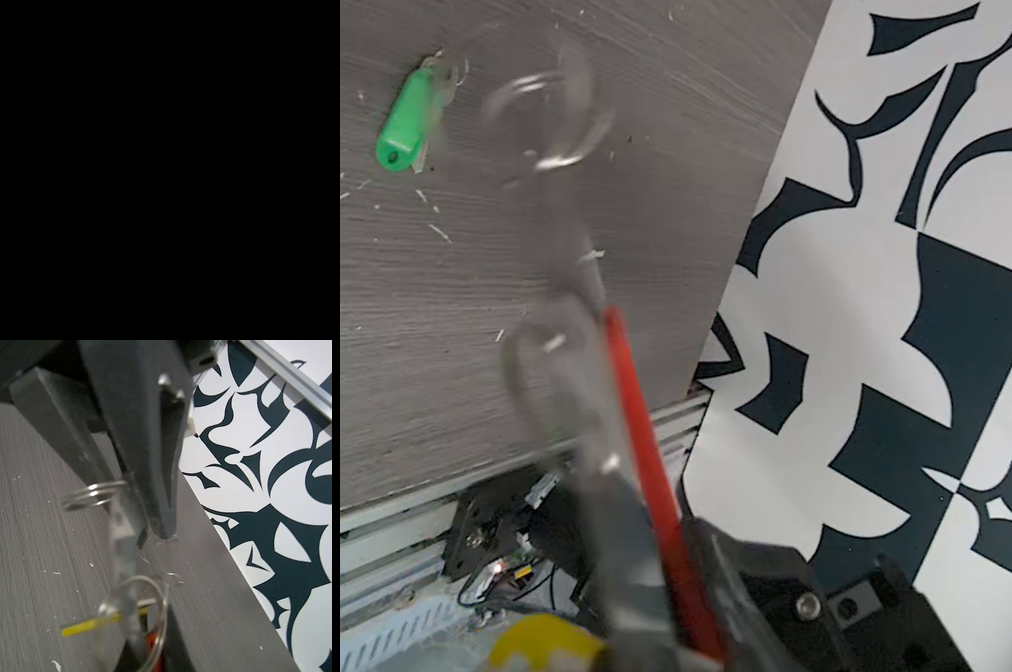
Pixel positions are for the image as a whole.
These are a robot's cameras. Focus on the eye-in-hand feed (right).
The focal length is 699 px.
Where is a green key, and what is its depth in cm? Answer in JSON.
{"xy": [406, 119], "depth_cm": 32.6}
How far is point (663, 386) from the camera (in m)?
0.725
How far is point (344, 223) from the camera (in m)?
0.323
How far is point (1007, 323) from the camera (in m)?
0.704
